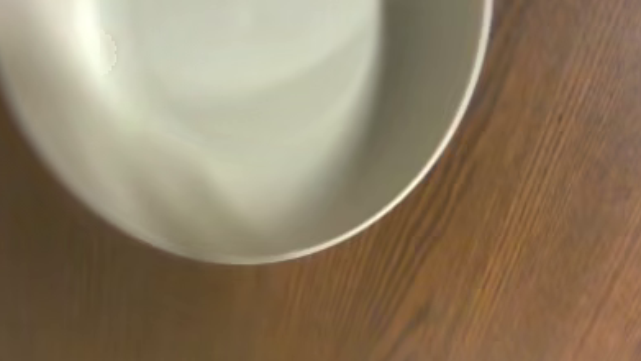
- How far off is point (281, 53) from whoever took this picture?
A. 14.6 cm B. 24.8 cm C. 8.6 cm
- B
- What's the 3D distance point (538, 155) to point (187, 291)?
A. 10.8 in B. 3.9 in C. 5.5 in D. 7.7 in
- D
